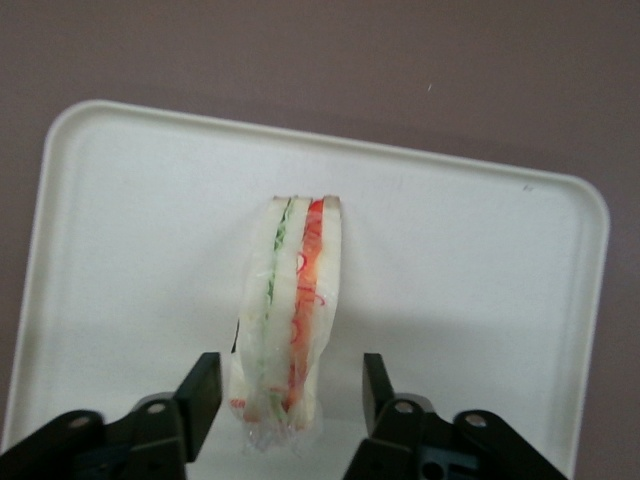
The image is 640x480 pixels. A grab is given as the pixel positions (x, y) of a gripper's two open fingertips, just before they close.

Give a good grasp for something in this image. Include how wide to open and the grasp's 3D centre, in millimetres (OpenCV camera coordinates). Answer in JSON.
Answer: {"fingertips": [[224, 305], [350, 320]], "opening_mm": 67, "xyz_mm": [-18, 36, 204]}

